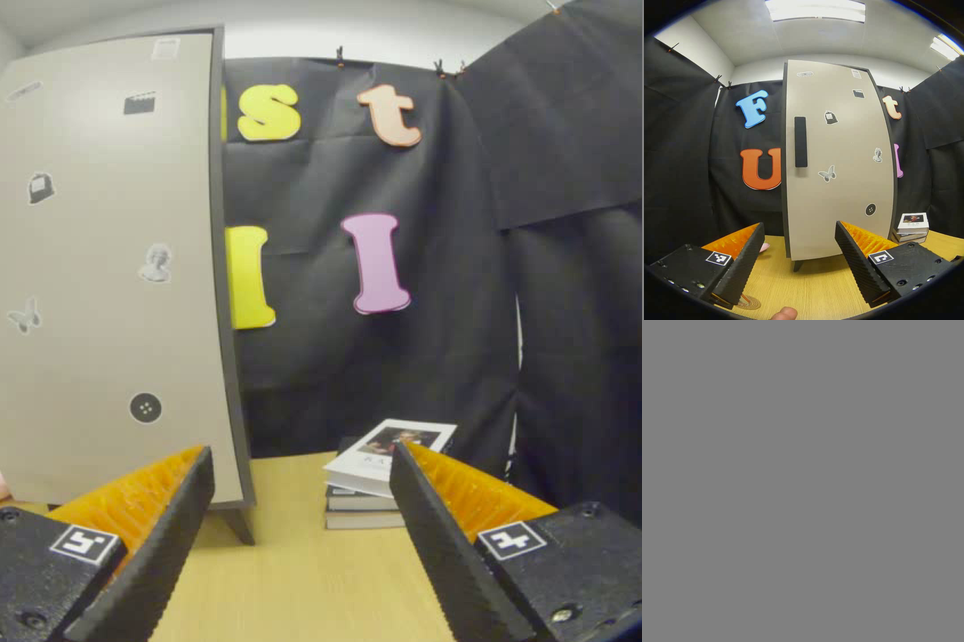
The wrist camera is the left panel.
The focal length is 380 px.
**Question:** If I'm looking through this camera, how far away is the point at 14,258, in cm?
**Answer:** Roughly 35.1 centimeters.

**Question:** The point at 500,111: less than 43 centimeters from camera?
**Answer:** No.

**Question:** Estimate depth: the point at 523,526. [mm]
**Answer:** I'd estimate 73 millimeters.

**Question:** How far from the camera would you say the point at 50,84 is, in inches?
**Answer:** I'd say 13.0 inches.

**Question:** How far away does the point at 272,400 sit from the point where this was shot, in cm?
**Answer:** Estimated at 95.8 centimeters.

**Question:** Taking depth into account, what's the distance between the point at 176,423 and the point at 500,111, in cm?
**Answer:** About 124.8 centimeters apart.

